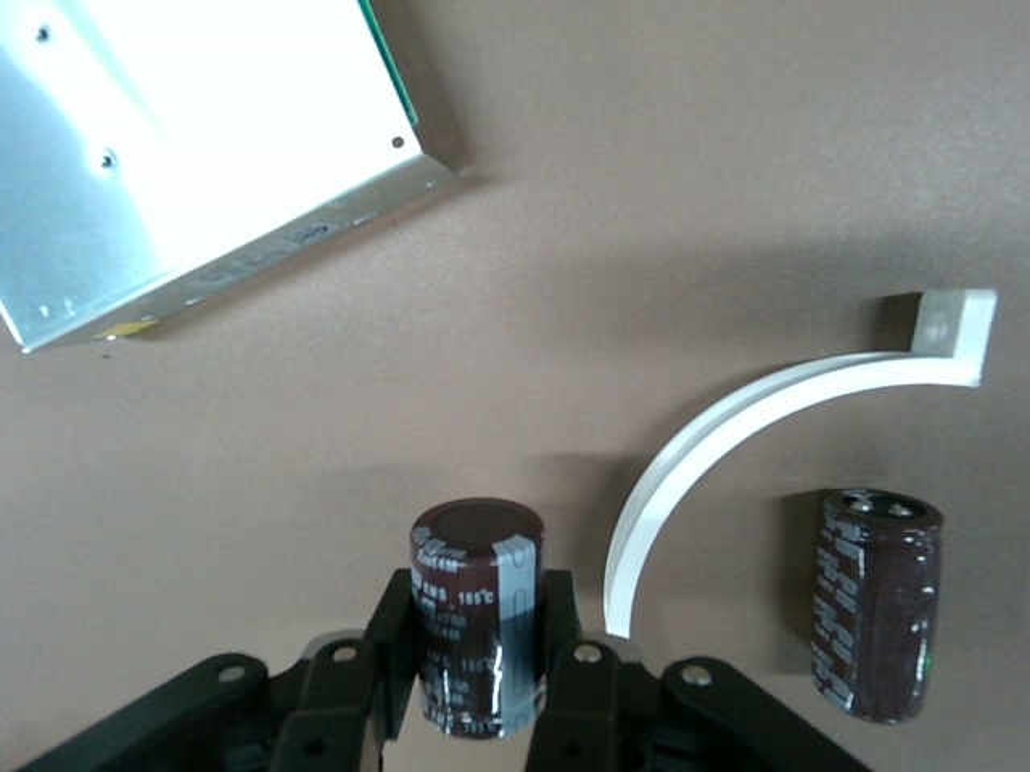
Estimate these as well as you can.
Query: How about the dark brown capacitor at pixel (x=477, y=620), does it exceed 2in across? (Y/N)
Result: N
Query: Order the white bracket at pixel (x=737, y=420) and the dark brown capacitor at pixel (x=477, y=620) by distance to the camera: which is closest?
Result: dark brown capacitor
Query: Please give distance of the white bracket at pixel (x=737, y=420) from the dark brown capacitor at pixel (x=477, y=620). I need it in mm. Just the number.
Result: 89
